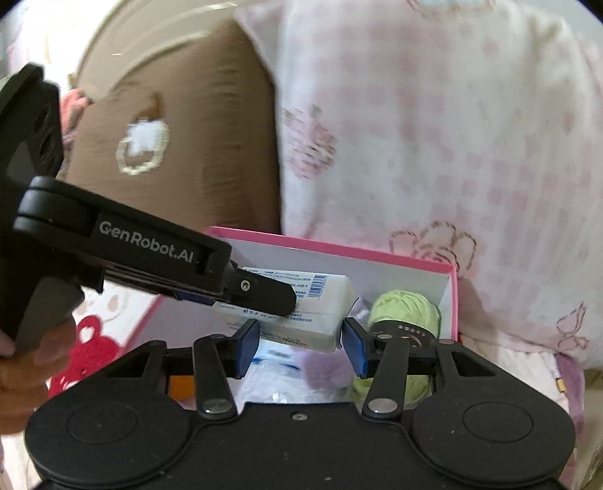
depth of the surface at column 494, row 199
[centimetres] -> 21.0 cm
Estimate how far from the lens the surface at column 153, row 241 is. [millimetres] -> 86 mm
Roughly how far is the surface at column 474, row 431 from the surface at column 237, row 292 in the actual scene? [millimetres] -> 113 mm
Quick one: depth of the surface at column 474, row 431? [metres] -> 0.043 m
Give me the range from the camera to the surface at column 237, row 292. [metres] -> 0.131 m
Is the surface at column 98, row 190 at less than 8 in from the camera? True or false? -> false
